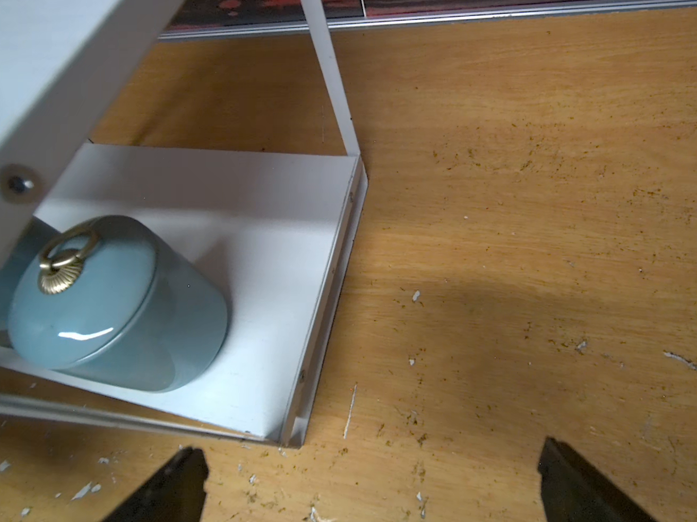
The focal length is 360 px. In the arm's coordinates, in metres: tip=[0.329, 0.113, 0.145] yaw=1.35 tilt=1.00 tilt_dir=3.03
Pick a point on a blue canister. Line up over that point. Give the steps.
Blue canister: pixel (112, 305)
Going straight down, the gripper lands at: (404, 476)
Offset right in the picture ≈ -0.120 m
Offset up in the picture ≈ 0.060 m
Picture right, in the arm's axes = (cos(yaw), sin(yaw)) = (cos(1.35), sin(1.35)) = (0.219, 0.976)
Picture up, in the arm's axes = (-sin(yaw), cos(yaw)) = (-0.976, 0.219)
Move = offset right * picture right + offset up * picture up = -0.120 * (0.219, 0.976) + 0.060 * (-0.976, 0.219) = (-0.085, -0.104) m
Target = tip + move = (0.329, 0.113) + (-0.085, -0.104) = (0.244, 0.009) m
Length of the move = sqrt((-0.085)^2 + (-0.104)^2) = 0.134 m
Lined up to begin with (within 0.02 m)? 0.134 >= 0.02, so no
